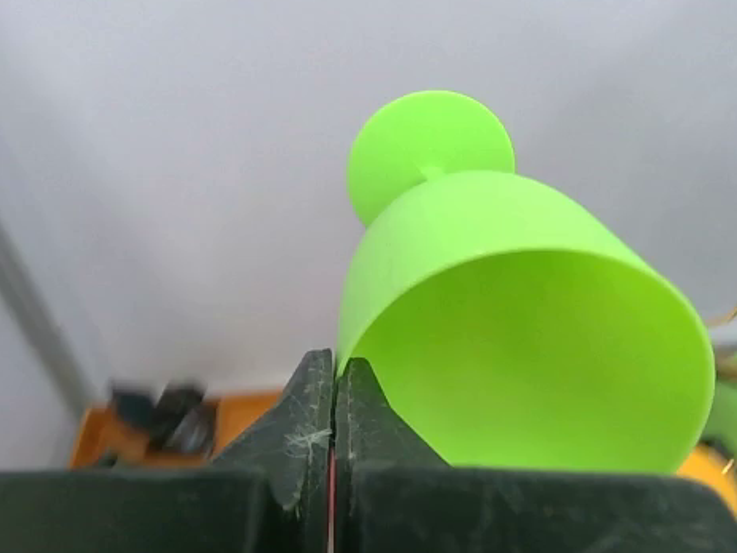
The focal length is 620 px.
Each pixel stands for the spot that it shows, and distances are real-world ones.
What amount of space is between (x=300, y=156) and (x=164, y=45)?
6.38 inches

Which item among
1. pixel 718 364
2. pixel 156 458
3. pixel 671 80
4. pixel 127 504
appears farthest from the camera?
pixel 156 458

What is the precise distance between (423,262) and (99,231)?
608mm

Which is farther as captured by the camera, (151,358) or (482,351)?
(151,358)

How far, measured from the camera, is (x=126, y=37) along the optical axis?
0.536 metres

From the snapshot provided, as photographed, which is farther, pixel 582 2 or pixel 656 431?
pixel 582 2

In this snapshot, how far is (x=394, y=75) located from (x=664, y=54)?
0.256 meters

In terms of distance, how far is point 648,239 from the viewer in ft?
2.431

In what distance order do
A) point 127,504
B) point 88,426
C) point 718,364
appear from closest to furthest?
point 127,504
point 718,364
point 88,426

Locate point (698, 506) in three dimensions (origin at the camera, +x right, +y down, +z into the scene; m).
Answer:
(0.018, 0.013, 0.034)

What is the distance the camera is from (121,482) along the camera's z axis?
34mm

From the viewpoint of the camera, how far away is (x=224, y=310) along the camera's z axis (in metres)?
0.744

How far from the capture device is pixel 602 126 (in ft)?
2.106

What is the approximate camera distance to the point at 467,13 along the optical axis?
1.834 ft

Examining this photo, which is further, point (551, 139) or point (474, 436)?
point (551, 139)

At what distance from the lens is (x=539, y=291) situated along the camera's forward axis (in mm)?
178

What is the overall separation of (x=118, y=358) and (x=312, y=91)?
0.427 meters

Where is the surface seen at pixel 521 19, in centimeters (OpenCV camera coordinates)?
(13.6, -22.8, 56.7)

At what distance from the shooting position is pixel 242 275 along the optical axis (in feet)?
2.341

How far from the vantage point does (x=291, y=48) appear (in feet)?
1.835

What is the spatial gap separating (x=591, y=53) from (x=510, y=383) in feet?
1.654

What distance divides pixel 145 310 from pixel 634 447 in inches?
26.24

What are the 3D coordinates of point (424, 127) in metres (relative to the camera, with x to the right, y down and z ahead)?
(0.024, -0.062, 0.266)
